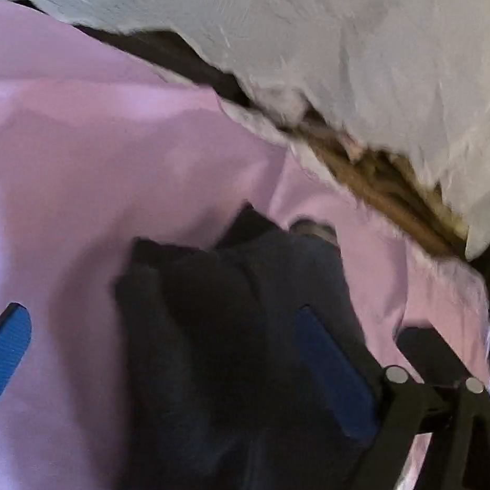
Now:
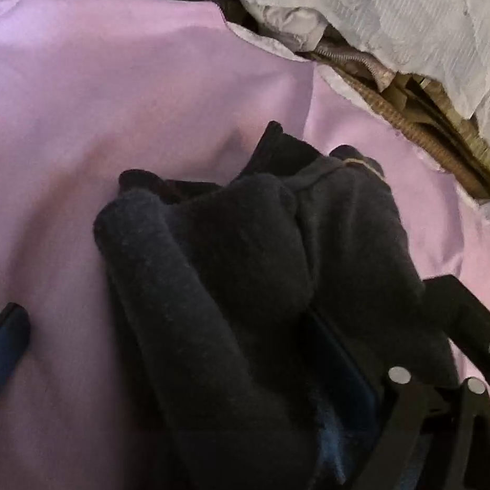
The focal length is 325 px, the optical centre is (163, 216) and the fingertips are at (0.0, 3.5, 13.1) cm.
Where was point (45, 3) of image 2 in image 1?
[77, 83]
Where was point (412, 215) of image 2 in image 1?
[359, 276]
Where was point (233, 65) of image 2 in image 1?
[222, 148]
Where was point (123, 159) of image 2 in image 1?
[131, 224]
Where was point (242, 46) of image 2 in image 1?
[232, 130]
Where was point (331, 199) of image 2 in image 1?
[283, 264]
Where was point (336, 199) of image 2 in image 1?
[287, 264]
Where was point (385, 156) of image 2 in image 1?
[340, 226]
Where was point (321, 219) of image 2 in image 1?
[272, 280]
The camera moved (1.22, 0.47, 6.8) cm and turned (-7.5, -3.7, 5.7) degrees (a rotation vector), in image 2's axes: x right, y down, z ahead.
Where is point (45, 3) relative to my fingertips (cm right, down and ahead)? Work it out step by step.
Same point in image 1: (77, 83)
Lens distortion: too large to triangulate
Estimated depth ~ 18.0 cm
Right of the camera ~ -8.3 cm
Down from the camera ~ -14.9 cm
Offset = (right, down, depth) - fingertips = (-8.3, -14.9, 18.0) - (0.0, 3.5, 13.1) = (-8.3, -18.4, 4.9) cm
Between the fingers? no
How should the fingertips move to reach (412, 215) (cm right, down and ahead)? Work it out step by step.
Same point in image 1: (359, 276)
Lens distortion: too large to triangulate
Estimated depth ~ 23.5 cm
Right of the camera ~ 23.1 cm
Down from the camera ~ -0.1 cm
Offset = (right, down, depth) - fingertips = (23.1, -0.1, 23.5) - (0.0, 3.5, 13.1) = (23.1, -3.6, 10.4) cm
Between the fingers? no
